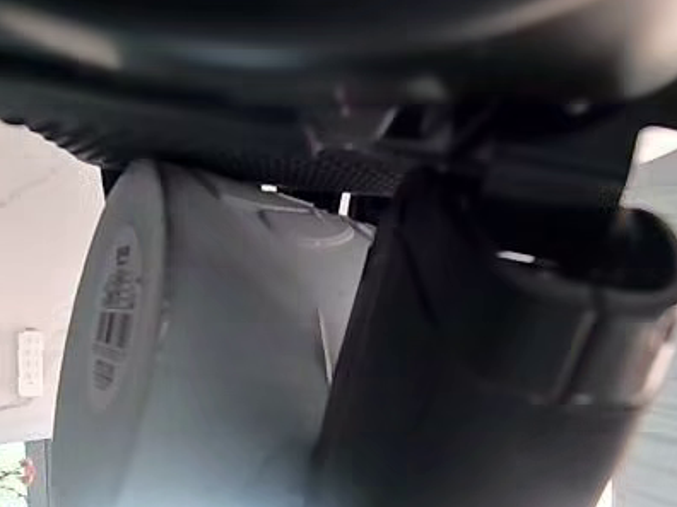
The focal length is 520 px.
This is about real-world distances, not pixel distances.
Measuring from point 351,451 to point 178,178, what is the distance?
0.044 meters

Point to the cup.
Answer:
(195,383)

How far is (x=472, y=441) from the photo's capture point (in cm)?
5.7

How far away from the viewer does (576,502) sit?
5.9 cm

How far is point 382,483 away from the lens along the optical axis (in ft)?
0.196

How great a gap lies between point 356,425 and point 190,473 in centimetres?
2.3

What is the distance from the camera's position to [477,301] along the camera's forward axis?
53 millimetres

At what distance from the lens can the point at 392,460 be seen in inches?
2.32

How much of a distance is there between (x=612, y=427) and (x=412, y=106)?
4.1 centimetres

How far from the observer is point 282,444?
0.071 metres

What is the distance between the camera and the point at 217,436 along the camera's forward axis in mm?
67

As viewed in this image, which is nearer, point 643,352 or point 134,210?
point 643,352

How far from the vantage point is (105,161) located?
8.1 centimetres

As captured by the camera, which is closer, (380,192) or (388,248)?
(388,248)

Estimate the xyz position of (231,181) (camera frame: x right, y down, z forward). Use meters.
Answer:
(-0.016, -0.011, 0.080)

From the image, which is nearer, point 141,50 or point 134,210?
point 141,50

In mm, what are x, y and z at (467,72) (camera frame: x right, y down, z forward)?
(12, -17, 53)

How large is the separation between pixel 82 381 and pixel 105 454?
0.58 inches
